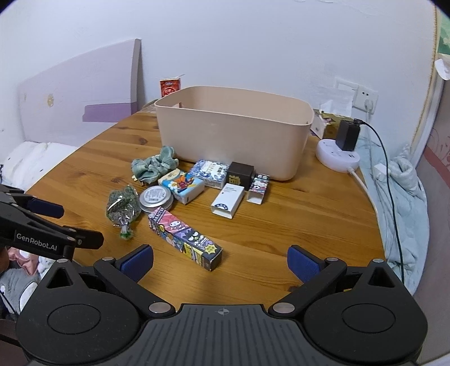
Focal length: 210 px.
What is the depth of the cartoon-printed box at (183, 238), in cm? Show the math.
Actual size ≈ 3.4 cm
Edge pixels: (176, 249), (191, 227)
Size in pixels = √((191 − 176)² + (249 − 227)²) = 27 px
Distance = focal length × actual size ÷ size in pixels = 210 × 3.4 ÷ 27 = 26.4 cm
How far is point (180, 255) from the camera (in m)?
0.253
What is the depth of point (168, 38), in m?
0.634
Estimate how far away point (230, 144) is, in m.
0.339
